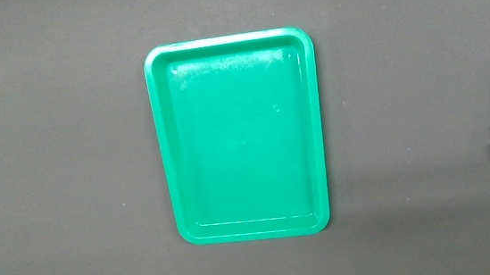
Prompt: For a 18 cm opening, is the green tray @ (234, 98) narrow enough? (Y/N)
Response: N.

